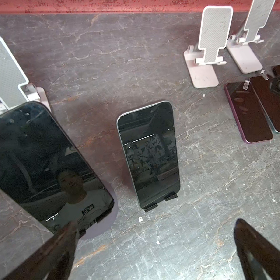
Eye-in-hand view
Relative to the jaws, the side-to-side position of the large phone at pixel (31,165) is 11.9cm to the left.
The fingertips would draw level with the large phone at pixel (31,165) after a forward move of 6.0cm.
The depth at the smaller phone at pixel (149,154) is 20.3cm.
